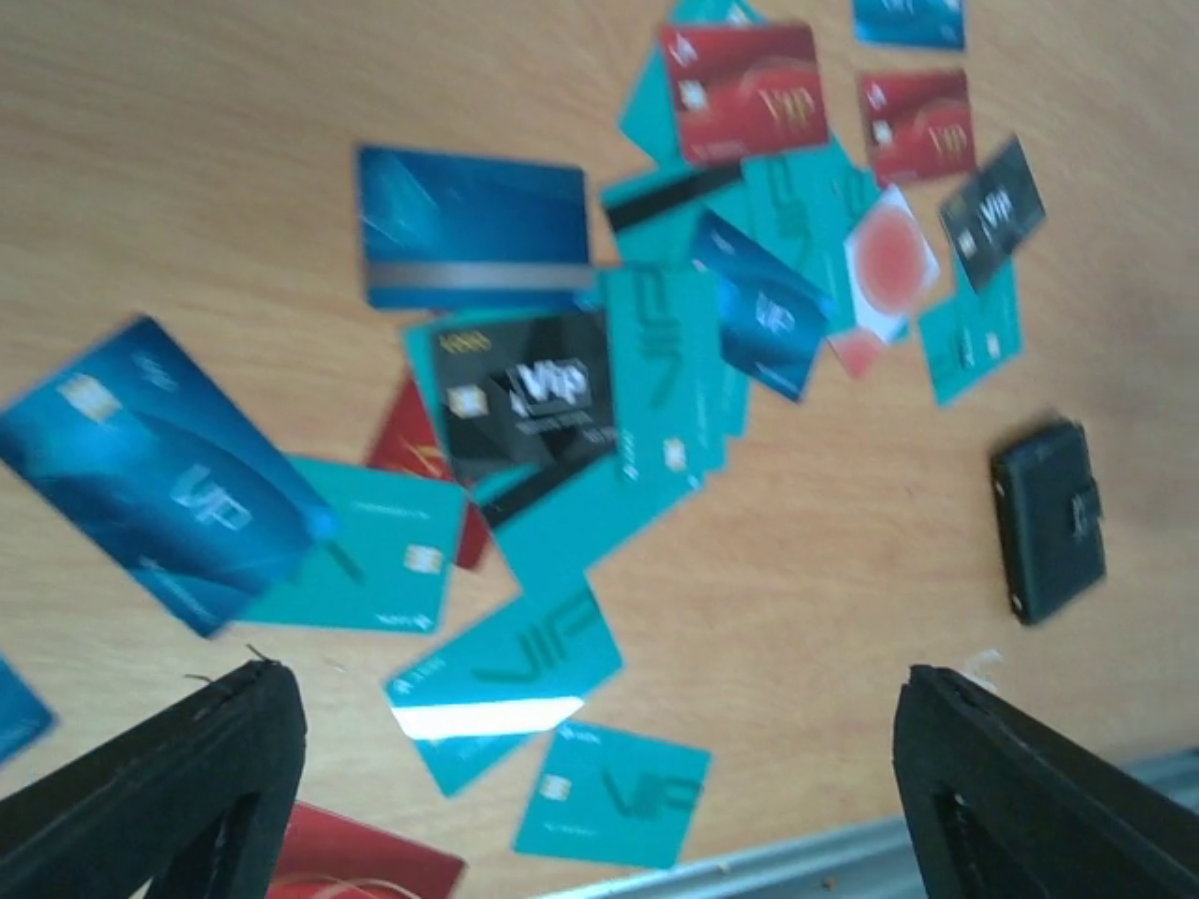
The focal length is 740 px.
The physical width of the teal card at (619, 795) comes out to 54mm.
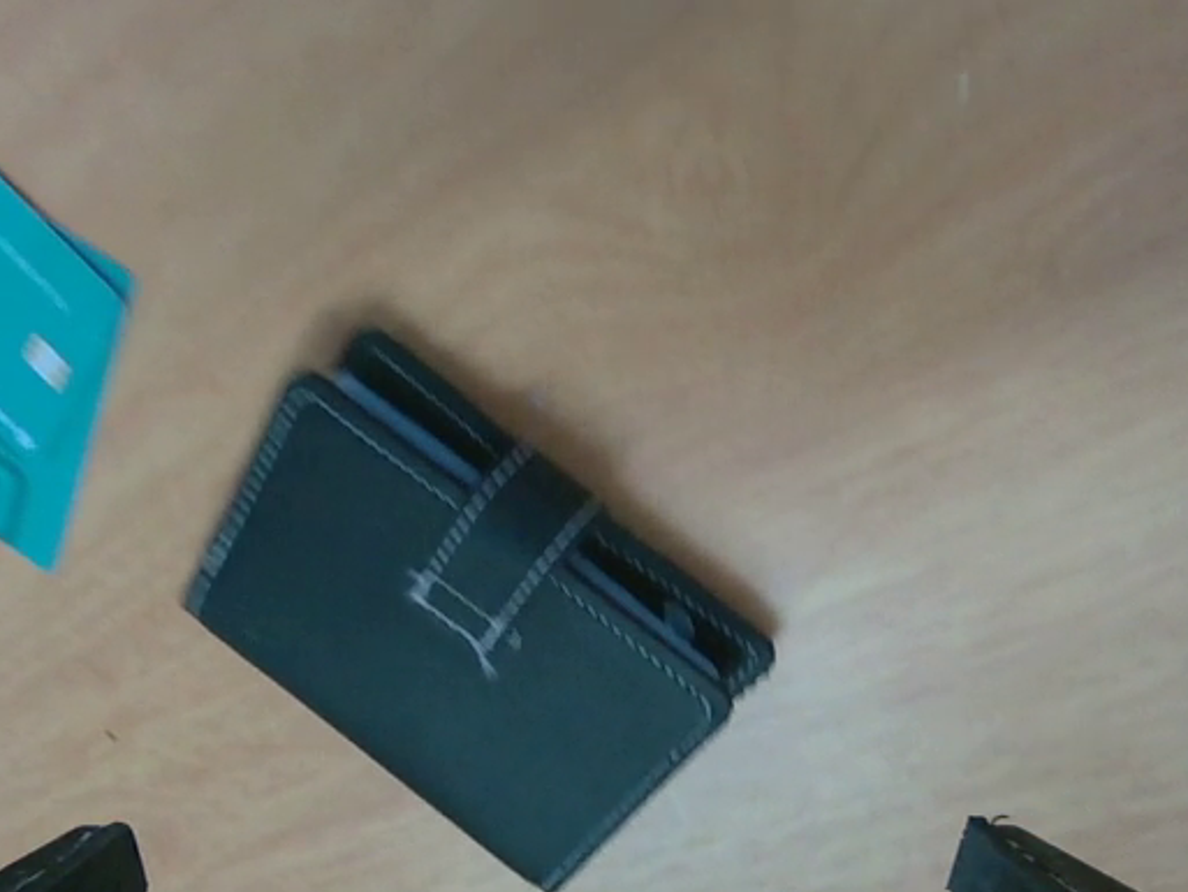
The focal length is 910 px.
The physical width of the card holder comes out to 102mm.
